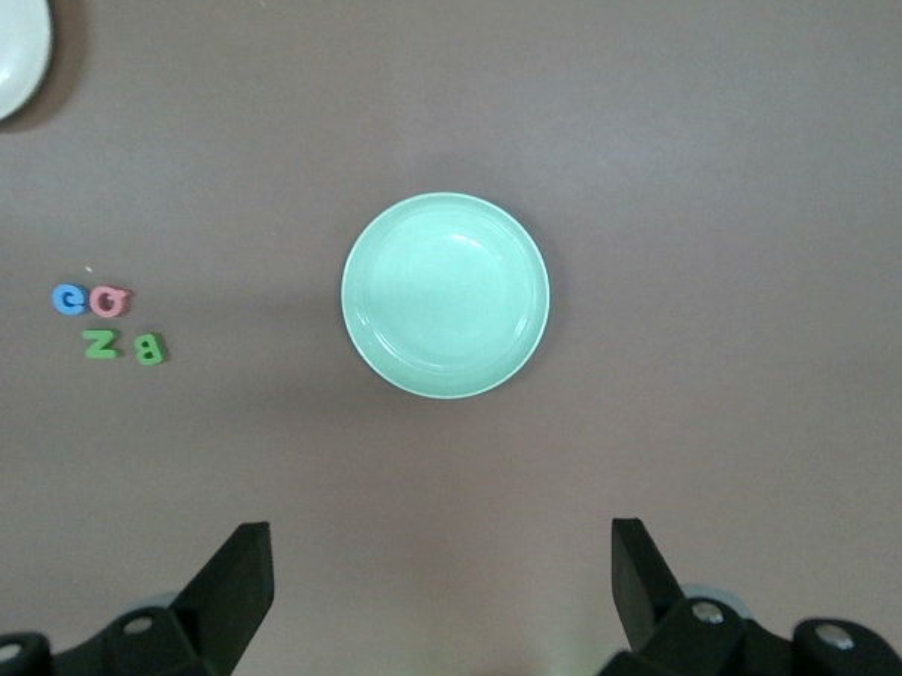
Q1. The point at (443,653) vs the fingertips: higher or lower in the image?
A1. The point at (443,653) is lower in the image.

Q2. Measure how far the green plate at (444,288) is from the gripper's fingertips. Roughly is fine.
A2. That's about 413 mm.

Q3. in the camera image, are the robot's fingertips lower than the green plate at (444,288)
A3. Yes.

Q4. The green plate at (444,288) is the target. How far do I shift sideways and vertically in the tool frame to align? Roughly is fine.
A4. It's 20 mm to the left and 45 mm up in the gripper's frame.

